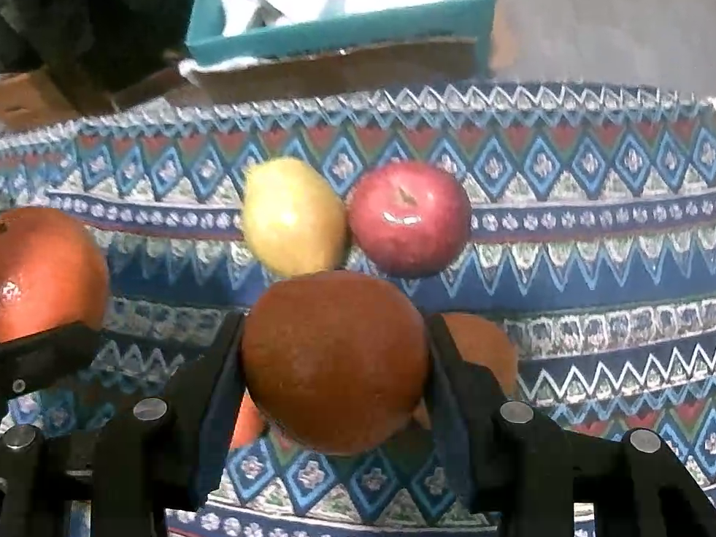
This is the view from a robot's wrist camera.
[request] Which arrow key, right or left, moves a cursor on this image from the red apple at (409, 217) toward the yellow pear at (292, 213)?
[reply] left
[request] Would a hand coming straight in from the left edge of the frame pass the yellow pear's horizontal position before reaching the red apple's?
[reply] yes
